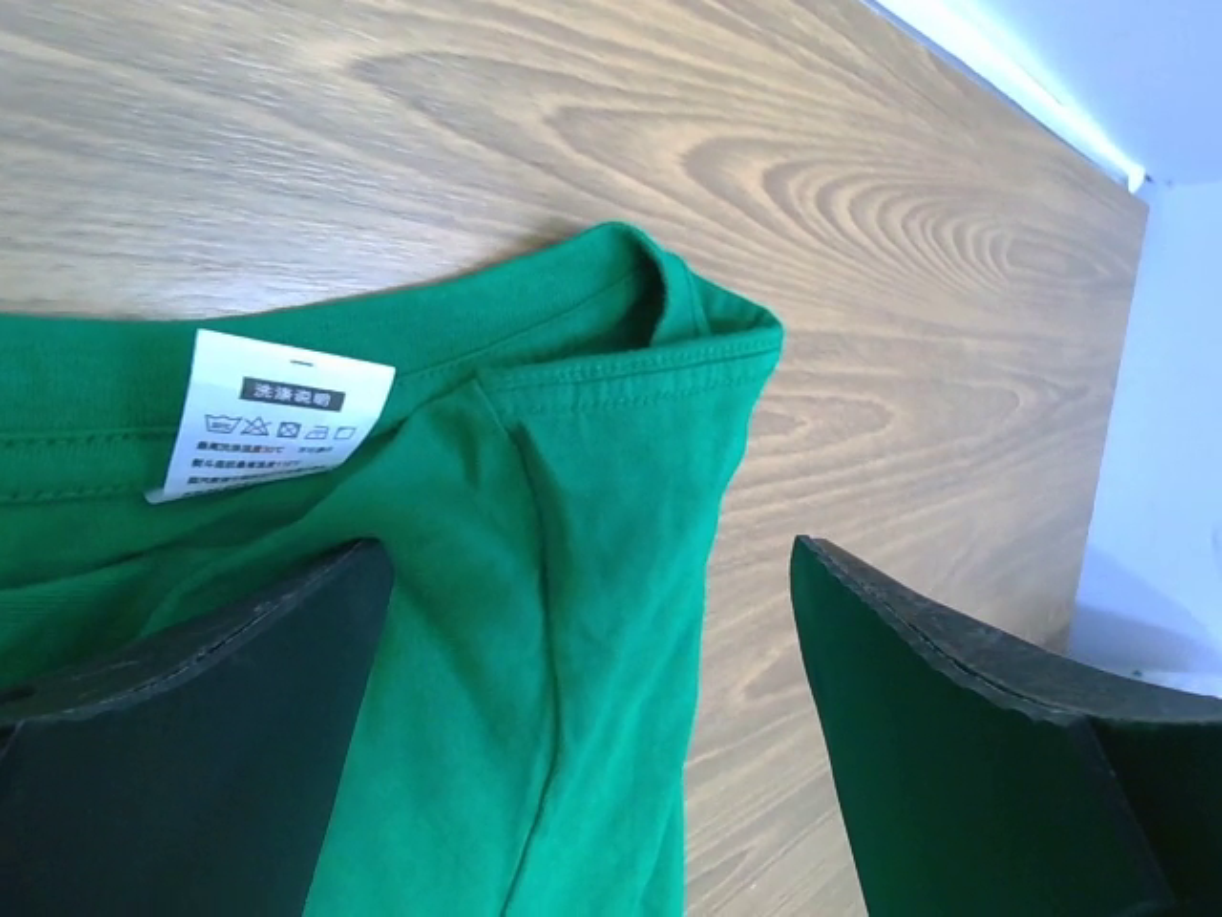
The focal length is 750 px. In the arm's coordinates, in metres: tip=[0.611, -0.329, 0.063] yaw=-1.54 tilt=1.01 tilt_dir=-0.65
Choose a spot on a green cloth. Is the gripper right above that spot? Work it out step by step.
Green cloth: pixel (541, 472)
Where the gripper would land: (518, 531)
Offset right in the image ≈ 0.004 m
Offset up in the image ≈ 0.013 m
Image right, in the arm's axes = (cos(yaw), sin(yaw)) = (cos(-1.54), sin(-1.54)) = (0.031, -1.000)
Image up, in the arm's axes = (-sin(yaw), cos(yaw)) = (1.000, 0.031)
Move = offset right × image right + offset up × image up = 0.004 × (0.031, -1.000) + 0.013 × (1.000, 0.031) = (0.013, -0.004) m
Goal = tip + move = (0.611, -0.329) + (0.013, -0.004) = (0.624, -0.333) m
Distance to move = √(0.013² + (-0.004)²) = 0.014 m
Lined up (within 0.02 m)? 0.014 < 0.02, so yes
